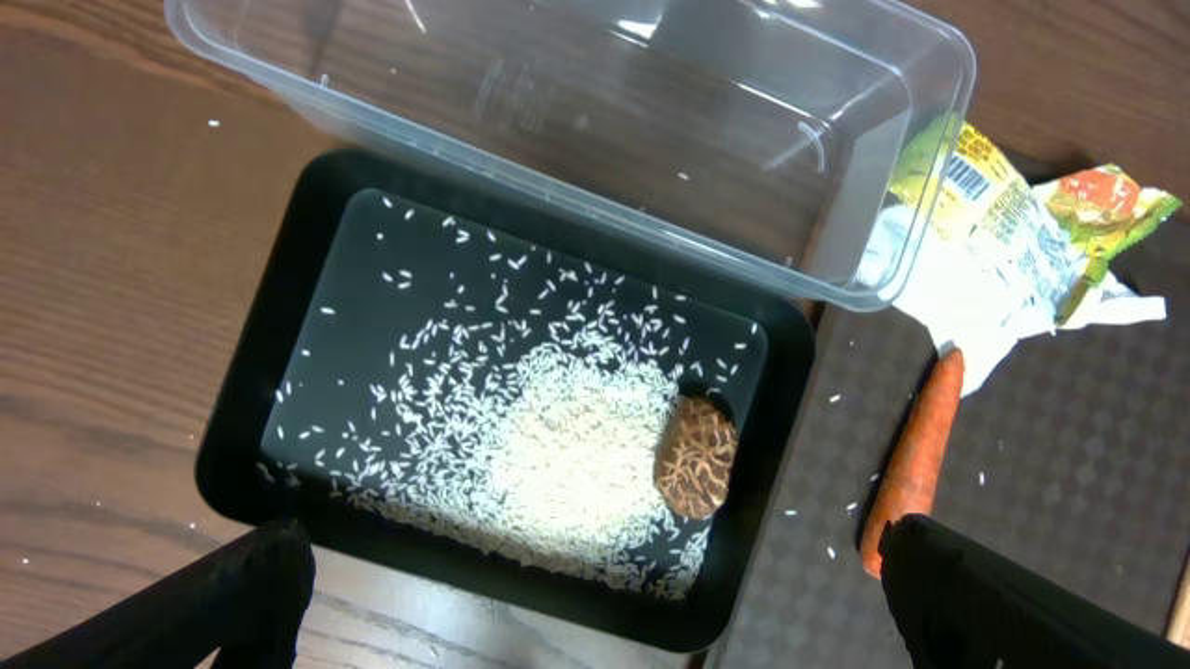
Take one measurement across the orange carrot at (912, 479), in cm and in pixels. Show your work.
Physical size ~ 13.7 cm
Opposite edges: (876, 577), (959, 352)
Size in pixels = sqrt((959 - 876)**2 + (577 - 352)**2) = 240 px
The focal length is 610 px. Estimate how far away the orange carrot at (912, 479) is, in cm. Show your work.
Distance from the camera = focal length * physical size / size in pixels = 610 * 13.7 / 240 = 34.8 cm
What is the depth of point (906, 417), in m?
0.35
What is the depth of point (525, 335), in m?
0.33
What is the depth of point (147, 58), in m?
0.32
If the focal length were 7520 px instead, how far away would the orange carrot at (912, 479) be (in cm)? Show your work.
Distance from the camera = focal length * physical size / size in pixels = 7520 * 13.7 / 240 = 429.3 cm
